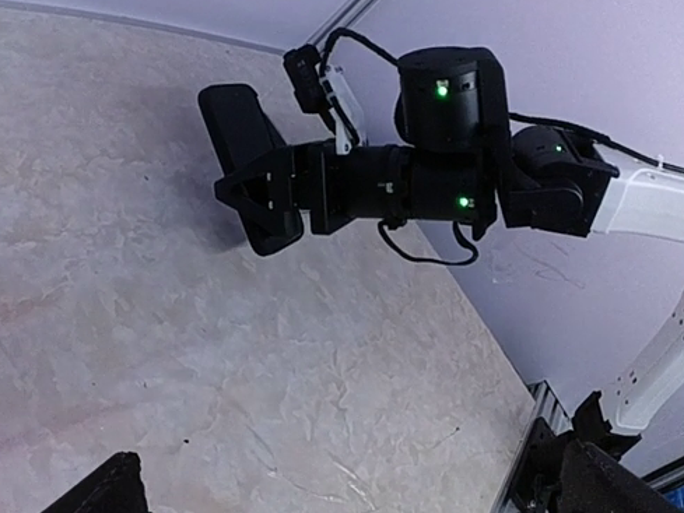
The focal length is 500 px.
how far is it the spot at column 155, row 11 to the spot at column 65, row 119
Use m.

approx 0.290 metres

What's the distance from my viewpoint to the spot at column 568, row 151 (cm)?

About 32.1 centimetres from the camera.

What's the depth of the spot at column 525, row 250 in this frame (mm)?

Maybe 773 millimetres.

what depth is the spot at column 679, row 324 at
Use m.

It's 0.432 metres away.

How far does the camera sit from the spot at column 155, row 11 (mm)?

Depth: 575 millimetres.

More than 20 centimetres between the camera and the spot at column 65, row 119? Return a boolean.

True

